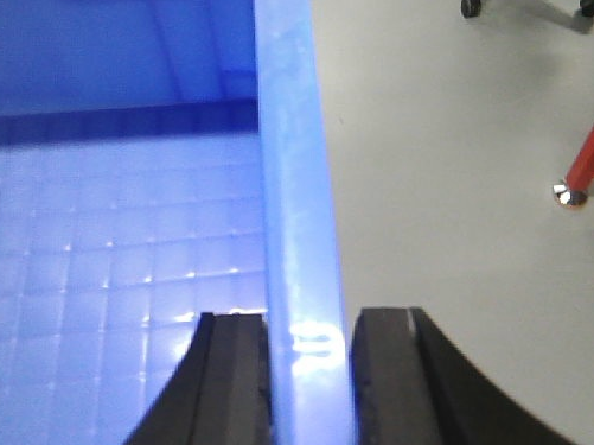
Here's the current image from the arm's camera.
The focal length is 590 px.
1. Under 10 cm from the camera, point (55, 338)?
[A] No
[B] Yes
[A] No
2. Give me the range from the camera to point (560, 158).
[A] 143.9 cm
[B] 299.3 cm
[A] 143.9 cm
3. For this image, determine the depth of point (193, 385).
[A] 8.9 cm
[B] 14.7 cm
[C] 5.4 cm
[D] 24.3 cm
[A] 8.9 cm
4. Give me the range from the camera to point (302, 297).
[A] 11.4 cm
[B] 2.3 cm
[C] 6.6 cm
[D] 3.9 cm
[A] 11.4 cm
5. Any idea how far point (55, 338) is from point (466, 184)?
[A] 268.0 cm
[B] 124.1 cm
[B] 124.1 cm
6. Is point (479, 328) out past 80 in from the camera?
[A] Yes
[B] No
[B] No
